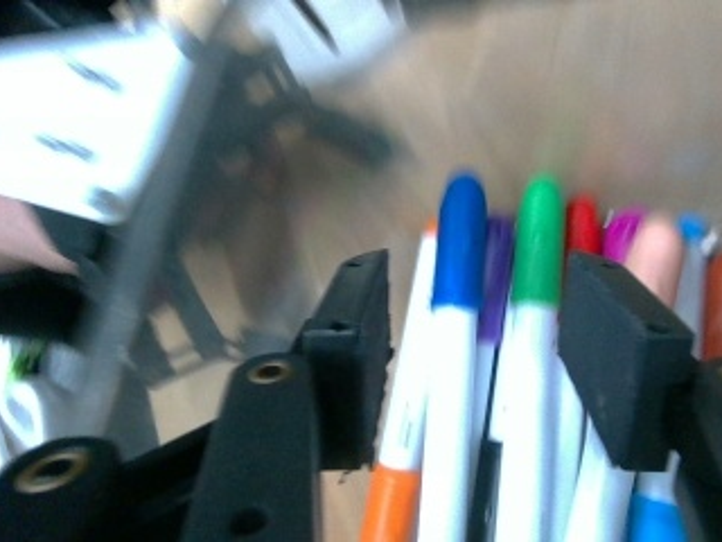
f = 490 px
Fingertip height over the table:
8.5 cm
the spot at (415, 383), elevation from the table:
3.6 cm
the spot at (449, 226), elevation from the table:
4.5 cm
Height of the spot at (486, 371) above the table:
3.0 cm
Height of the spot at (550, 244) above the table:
3.1 cm
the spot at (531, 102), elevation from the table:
0.0 cm
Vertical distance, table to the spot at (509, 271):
2.7 cm
